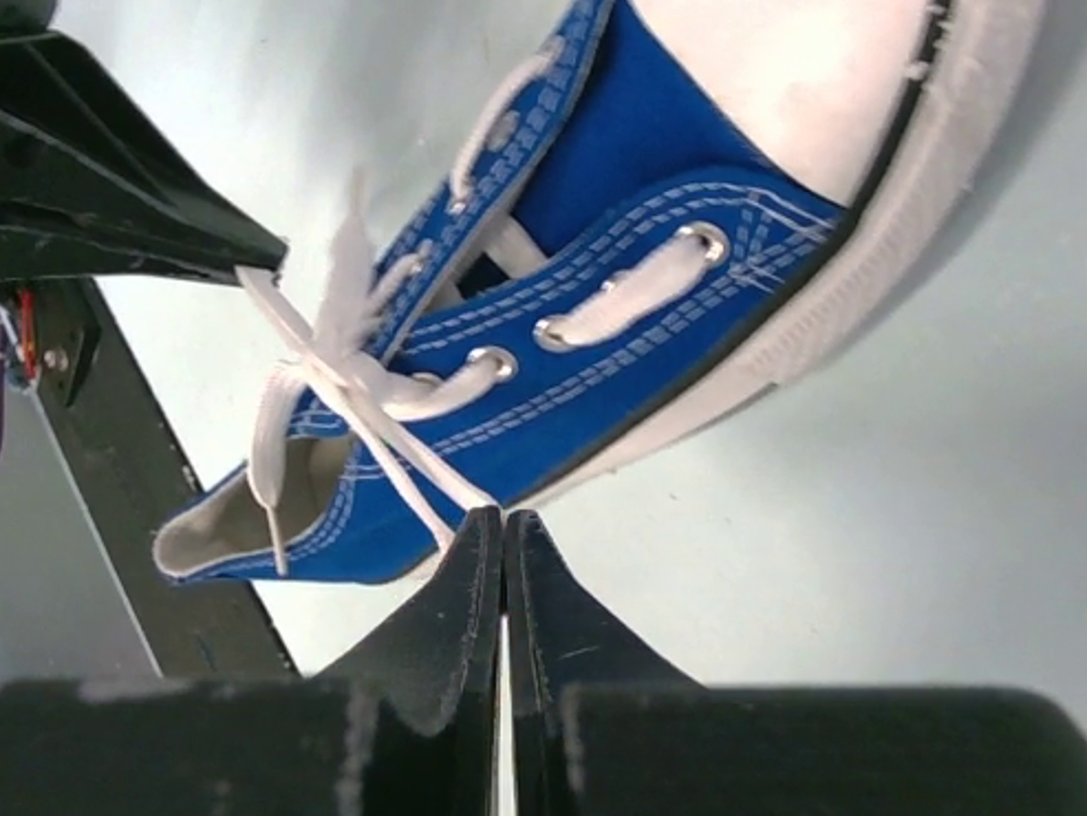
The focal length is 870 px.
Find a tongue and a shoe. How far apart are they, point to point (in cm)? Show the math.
Tongue: pixel (642, 124), depth ≈ 16.0 cm
Shoe: pixel (759, 111), depth ≈ 14.7 cm
Gap across the image ≈ 1.8 cm
Depth gap = 16.0 - 14.7 = 1.3 cm
Total distance = √(gap across the image² + depth gap²) = √(1.8² + 1.3²) = 2.2 cm
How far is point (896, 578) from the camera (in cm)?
18.5
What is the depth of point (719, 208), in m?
0.155
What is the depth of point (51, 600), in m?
0.584
